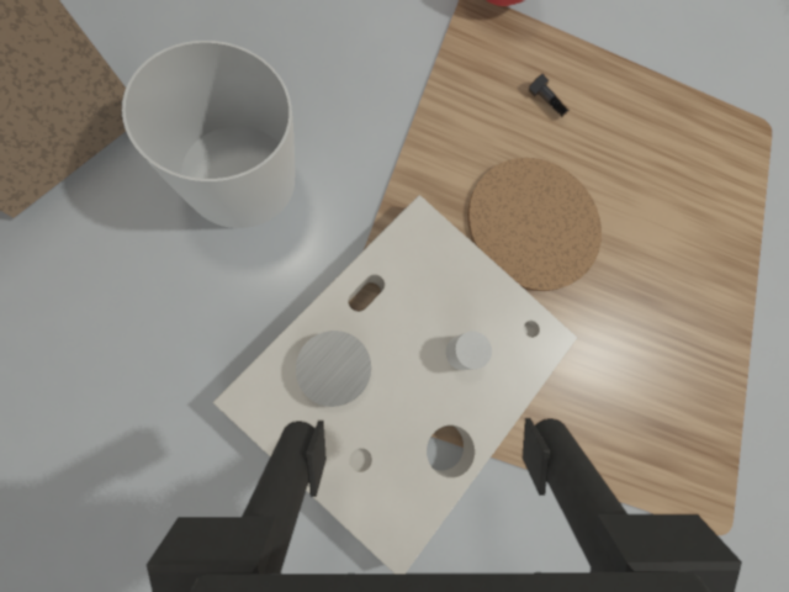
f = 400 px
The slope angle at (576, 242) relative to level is 0 deg.
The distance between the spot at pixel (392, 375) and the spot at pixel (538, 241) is 13.4 cm.
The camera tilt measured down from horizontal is 75 deg.
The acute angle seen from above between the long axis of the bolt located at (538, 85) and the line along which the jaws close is 48 deg.
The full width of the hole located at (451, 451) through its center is 2.7 cm.
